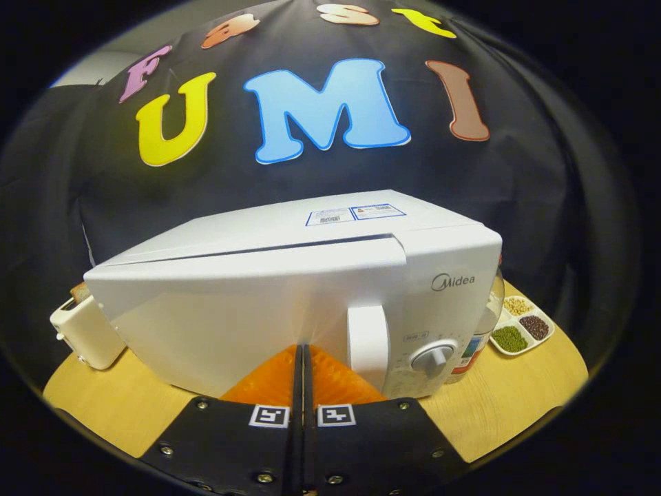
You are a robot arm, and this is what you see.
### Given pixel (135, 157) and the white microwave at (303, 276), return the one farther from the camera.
Pixel (135, 157)

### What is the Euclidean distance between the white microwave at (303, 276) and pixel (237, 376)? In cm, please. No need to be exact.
14 cm

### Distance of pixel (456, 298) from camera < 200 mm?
Yes

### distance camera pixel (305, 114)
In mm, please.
412 mm

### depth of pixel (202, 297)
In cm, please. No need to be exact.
11 cm

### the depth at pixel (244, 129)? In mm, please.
428 mm

